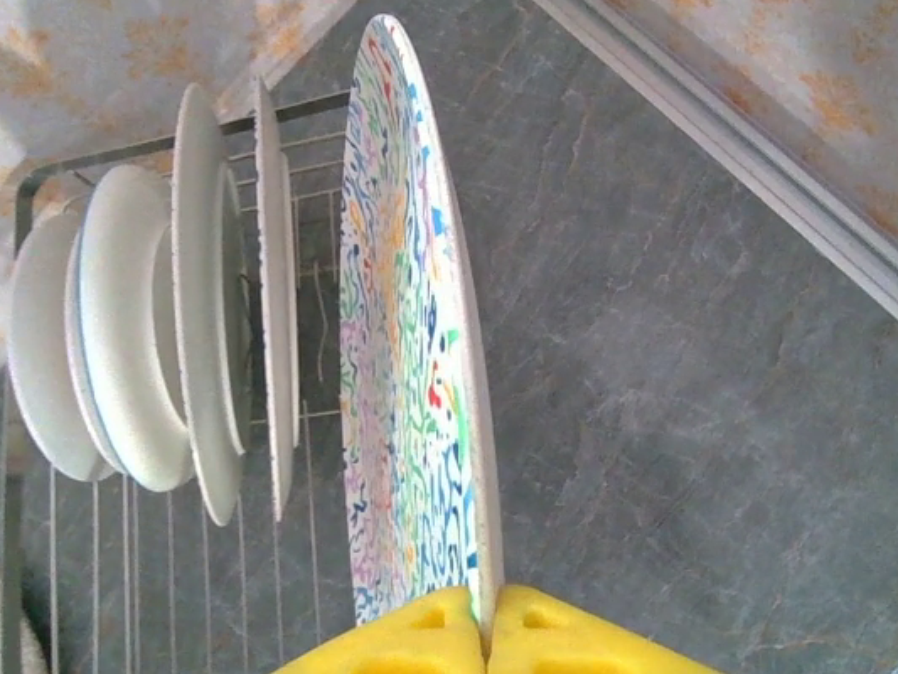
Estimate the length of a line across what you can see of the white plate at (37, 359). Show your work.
Actual size ≈ 15.0 cm
Opposite edges: (36, 228), (67, 476)
Size in the image = √((67 - 36)² + (476 - 228)²) = 250 px
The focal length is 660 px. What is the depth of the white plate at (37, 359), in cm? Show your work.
Distance from the camera = focal length · actual size / size in the image = 660 · 15.0 / 250 = 39.6 cm
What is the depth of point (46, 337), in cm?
37.3
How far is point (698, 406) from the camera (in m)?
0.445
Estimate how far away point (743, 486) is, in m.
0.432
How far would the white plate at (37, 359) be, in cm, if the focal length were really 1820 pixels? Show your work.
Distance from the camera = focal length · actual size / size in the image = 1820 · 15.0 / 250 = 109.2 cm
